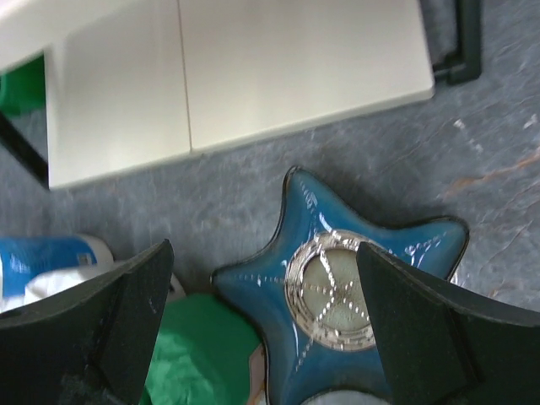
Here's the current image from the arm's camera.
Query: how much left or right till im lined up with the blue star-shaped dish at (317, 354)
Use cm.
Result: 4.7 right
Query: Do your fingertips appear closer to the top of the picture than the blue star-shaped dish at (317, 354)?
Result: yes
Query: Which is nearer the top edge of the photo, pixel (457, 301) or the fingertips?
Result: the fingertips
